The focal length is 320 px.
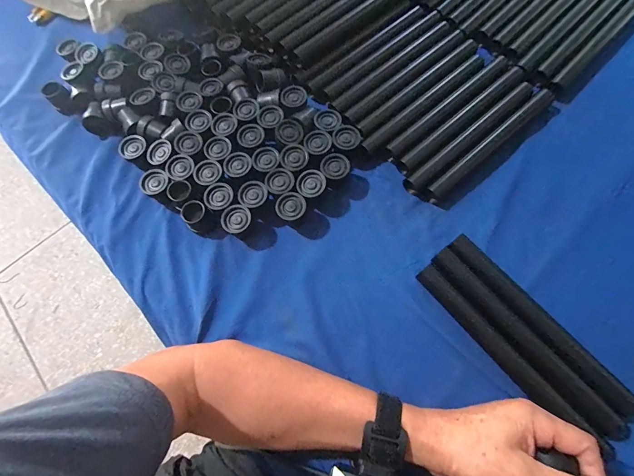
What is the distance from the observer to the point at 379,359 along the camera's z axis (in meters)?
0.35

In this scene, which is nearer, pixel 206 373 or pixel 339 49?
pixel 206 373

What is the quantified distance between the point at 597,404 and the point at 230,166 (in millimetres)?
464

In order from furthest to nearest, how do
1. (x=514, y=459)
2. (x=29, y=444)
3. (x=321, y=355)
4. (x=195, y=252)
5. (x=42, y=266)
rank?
(x=42, y=266), (x=195, y=252), (x=321, y=355), (x=514, y=459), (x=29, y=444)

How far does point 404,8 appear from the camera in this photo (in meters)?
0.50

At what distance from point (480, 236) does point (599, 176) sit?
0.578 ft

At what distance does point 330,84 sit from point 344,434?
0.43 m

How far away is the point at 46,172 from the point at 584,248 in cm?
71.3

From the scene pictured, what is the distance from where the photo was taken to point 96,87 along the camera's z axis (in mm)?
464

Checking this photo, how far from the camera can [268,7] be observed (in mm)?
491

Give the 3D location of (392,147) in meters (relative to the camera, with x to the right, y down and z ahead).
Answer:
(0.097, -0.116, 0.415)

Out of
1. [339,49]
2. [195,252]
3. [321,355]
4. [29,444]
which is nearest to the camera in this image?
[29,444]

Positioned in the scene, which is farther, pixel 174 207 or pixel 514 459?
pixel 174 207

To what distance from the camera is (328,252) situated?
39.7 cm

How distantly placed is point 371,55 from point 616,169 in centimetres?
35.7

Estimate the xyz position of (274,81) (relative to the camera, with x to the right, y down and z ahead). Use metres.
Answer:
(-0.059, -0.216, 0.447)

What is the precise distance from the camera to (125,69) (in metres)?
0.48

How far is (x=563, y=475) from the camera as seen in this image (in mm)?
231

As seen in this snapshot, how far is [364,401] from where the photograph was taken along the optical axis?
28.5 centimetres

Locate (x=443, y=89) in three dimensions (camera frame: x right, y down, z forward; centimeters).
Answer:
(17.4, -20.5, 44.4)

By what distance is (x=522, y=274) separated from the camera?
37.0 cm

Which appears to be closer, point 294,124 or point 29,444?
point 29,444

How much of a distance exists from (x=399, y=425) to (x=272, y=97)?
41.0 cm
